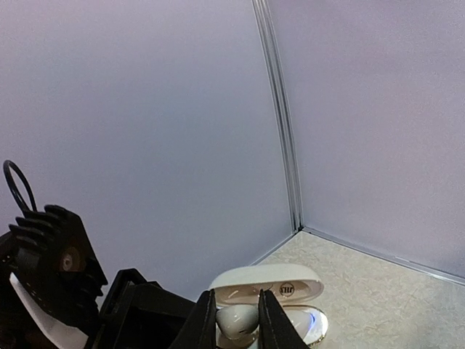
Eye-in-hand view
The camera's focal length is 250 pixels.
Quick one: depth of the open case at [269, 279]?
about 0.105 metres

Give me the side offset to the open case at [269, 279], measured from the fingertips.
0.015 metres to the right

I'm the arm. In my wrist camera, how far is the earbud at [236, 320] above or below where I'm pointing?
0.004 metres down

